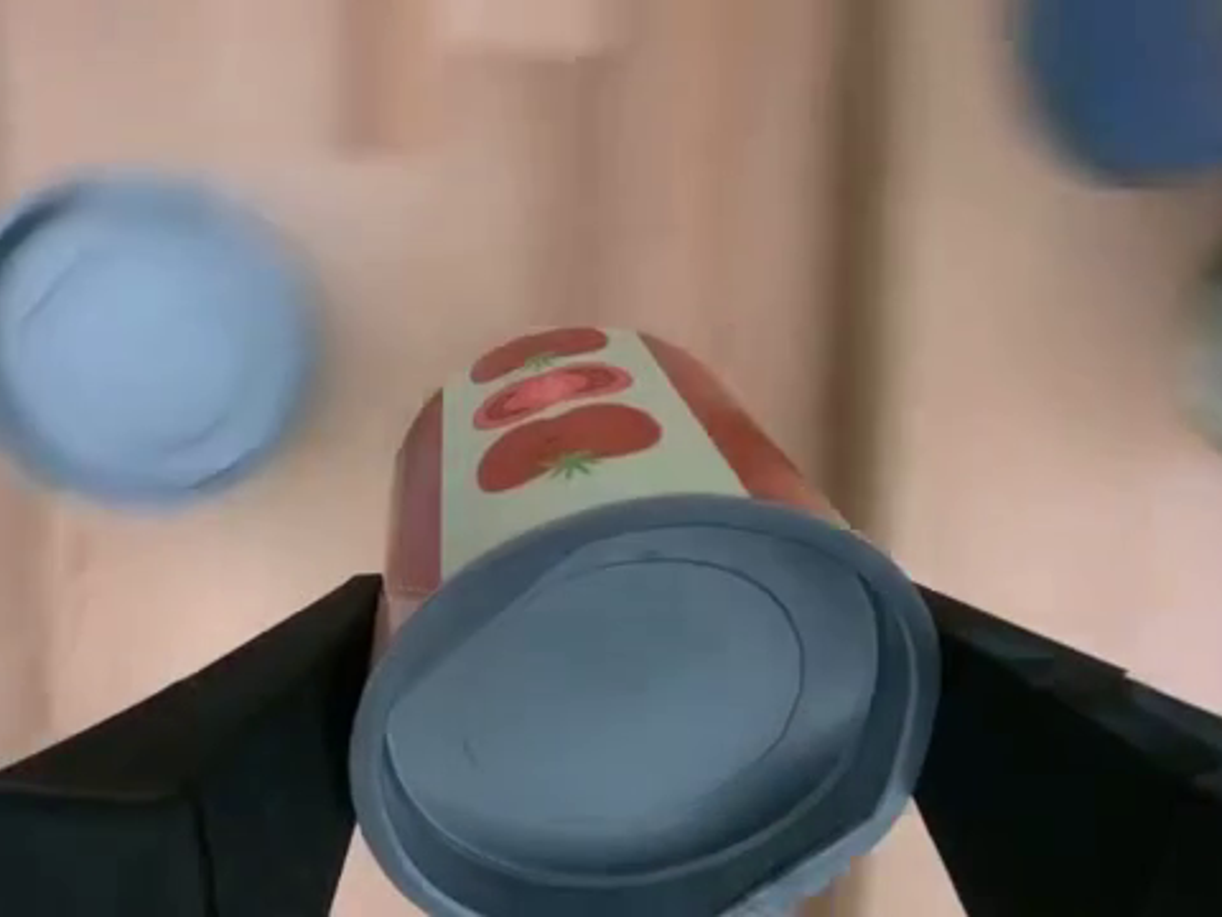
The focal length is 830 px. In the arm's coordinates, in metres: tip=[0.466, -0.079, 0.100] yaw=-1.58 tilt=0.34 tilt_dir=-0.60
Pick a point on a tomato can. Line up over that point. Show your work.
Tomato can: at (607, 599)
Going straight down, the gripper lands at: (638, 605)
Error right in the image ≈ -0.011 m
Error up in the image ≈ 0.008 m
Image right, in the arm's axes = (cos(yaw), sin(yaw)) = (cos(-1.58), sin(-1.58)) = (-0.009, -1.000)
Image up, in the arm's axes = (-sin(yaw), cos(yaw)) = (1.000, -0.009)
Move = error right · image right + error up · image up = -0.011 · (-0.009, -1.000) + 0.008 · (1.000, -0.009) = (0.008, 0.011) m
Goal = tip + move = (0.466, -0.079) + (0.008, 0.011) = (0.474, -0.068) m
Length of the move = √(0.008² + 0.011²) = 0.014 m
Lined up to begin with (within 0.02 m)? 0.014 < 0.02, so yes
